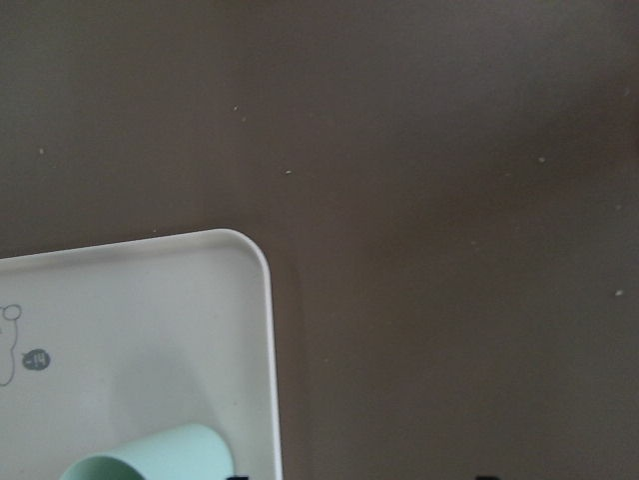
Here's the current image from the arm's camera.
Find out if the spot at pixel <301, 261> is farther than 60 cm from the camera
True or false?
false
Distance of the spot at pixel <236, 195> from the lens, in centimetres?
Close to 31.4 cm.
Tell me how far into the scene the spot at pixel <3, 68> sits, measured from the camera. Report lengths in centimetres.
38.7 cm from the camera.
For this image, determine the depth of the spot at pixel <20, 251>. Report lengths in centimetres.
Roughly 36.9 cm.
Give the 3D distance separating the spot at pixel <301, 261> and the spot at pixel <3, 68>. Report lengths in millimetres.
Around 313 mm, point to point.
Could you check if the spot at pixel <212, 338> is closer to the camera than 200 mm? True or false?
false
